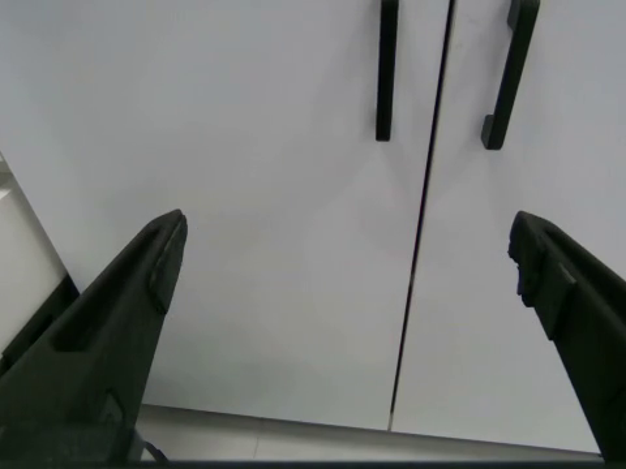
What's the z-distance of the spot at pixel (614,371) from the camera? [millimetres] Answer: 80 mm
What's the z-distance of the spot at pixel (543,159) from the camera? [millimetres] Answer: 357 mm
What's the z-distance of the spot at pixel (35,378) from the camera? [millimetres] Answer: 69 mm
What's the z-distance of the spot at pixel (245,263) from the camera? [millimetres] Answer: 472 mm
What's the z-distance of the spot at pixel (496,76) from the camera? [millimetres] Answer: 320 mm
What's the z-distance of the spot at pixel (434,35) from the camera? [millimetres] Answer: 304 mm
